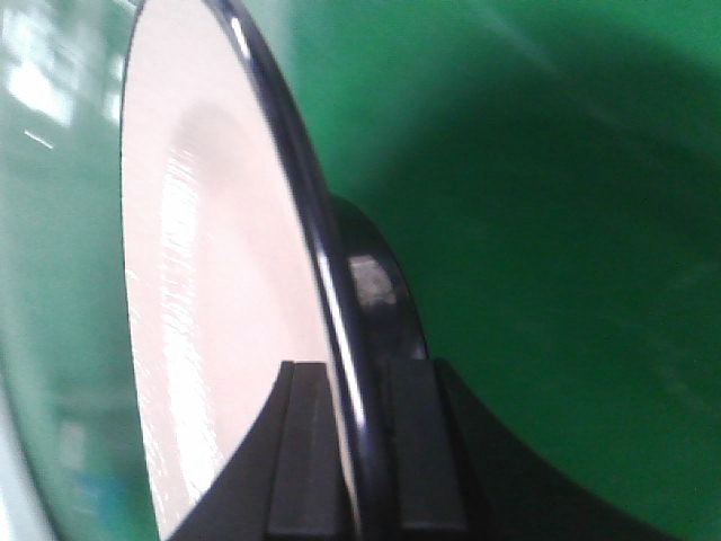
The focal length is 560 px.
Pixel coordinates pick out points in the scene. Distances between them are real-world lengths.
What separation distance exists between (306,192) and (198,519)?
5.5 cm

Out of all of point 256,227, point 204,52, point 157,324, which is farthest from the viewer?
point 157,324

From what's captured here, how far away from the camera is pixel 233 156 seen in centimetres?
16.9

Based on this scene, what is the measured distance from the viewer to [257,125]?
145 millimetres

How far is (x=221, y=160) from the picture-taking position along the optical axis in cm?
17.8

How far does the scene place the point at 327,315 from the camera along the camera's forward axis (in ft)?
0.322

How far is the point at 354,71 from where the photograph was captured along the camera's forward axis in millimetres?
318

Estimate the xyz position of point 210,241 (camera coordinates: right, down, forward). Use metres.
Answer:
(-0.056, -0.005, 0.208)

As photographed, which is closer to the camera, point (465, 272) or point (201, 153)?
point (201, 153)

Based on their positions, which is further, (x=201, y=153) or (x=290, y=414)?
(x=201, y=153)

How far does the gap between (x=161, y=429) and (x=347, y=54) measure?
0.221 meters

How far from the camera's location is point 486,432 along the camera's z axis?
0.084 m

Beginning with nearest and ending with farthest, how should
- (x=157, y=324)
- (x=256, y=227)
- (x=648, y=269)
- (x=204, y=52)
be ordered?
(x=204, y=52)
(x=256, y=227)
(x=648, y=269)
(x=157, y=324)

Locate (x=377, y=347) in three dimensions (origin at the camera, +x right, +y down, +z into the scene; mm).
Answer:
(4, 19, 117)

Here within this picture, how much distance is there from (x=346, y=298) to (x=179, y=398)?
164 millimetres

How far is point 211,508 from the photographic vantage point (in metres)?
0.072

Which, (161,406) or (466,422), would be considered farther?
(161,406)

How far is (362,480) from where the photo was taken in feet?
0.260

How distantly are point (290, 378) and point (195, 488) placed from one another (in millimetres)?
155

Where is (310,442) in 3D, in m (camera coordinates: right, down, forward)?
(-0.007, 0.028, 0.085)

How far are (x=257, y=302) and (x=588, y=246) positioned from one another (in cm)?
13.3

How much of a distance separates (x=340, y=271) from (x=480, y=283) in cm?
15.8

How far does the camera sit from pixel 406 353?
0.419ft
